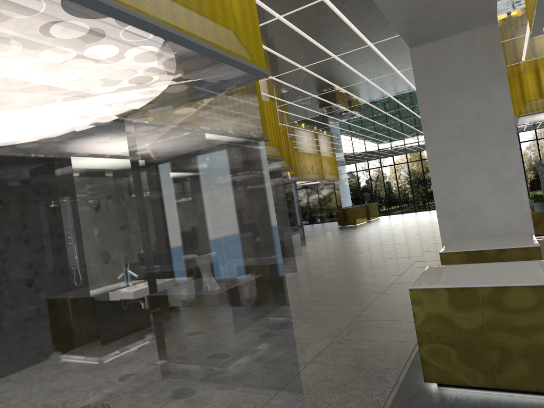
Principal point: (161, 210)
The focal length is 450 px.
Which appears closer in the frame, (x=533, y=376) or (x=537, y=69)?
(x=533, y=376)

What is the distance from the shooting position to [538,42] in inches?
511

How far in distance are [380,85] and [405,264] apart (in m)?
6.15

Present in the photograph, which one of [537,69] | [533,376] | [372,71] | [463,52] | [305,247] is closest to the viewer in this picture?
[533,376]

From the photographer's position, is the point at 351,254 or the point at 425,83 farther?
the point at 351,254

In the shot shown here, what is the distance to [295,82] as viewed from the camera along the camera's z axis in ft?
44.5

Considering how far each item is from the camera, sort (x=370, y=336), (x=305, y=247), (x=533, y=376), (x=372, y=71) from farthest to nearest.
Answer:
(x=305, y=247)
(x=372, y=71)
(x=370, y=336)
(x=533, y=376)

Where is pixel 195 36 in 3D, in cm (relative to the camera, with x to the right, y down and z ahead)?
(33, -166, 431)

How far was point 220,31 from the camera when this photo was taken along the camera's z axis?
4.72m

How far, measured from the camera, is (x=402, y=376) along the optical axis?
5477 millimetres

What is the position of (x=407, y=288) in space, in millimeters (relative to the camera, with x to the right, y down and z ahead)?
(5654, 1783, 10460)

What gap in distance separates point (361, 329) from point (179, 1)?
245 inches

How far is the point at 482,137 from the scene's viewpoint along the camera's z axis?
948 centimetres

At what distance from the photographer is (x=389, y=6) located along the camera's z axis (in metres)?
7.71

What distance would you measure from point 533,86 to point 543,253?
6181 mm

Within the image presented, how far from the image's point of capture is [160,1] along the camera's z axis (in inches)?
153

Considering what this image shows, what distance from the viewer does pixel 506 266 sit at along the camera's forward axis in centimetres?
544

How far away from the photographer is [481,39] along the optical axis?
30.8 feet

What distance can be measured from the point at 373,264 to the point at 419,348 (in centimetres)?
1064

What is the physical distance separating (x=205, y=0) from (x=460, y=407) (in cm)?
481

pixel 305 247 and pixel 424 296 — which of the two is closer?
pixel 424 296

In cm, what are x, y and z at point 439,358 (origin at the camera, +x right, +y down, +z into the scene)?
(300, 160, 491)

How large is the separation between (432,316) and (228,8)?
13.2ft
